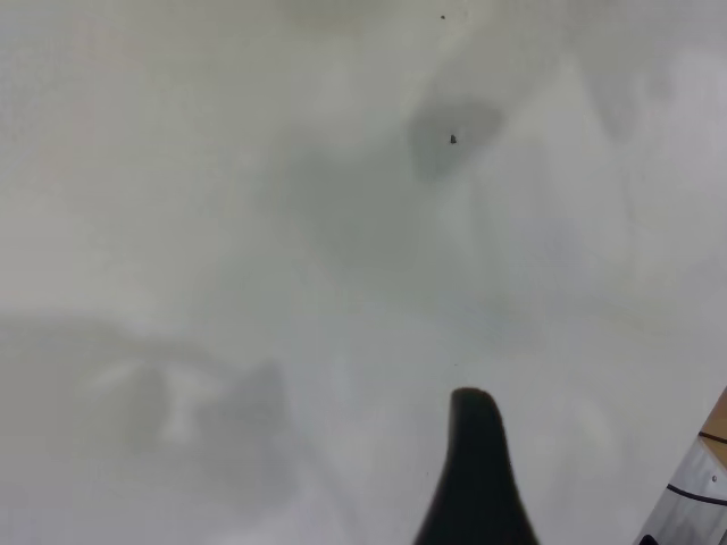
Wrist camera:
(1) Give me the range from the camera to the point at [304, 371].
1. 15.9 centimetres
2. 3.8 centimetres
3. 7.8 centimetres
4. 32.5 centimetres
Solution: 4. 32.5 centimetres
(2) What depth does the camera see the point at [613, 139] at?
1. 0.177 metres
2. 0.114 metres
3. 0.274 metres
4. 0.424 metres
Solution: 4. 0.424 metres
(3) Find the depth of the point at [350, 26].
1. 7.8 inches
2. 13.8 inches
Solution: 2. 13.8 inches
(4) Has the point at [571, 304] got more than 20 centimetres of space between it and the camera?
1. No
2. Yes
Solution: 2. Yes
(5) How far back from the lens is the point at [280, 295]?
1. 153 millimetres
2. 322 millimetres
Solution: 2. 322 millimetres
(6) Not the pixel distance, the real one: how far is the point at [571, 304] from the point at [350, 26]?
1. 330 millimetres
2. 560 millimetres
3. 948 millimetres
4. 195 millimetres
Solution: 4. 195 millimetres
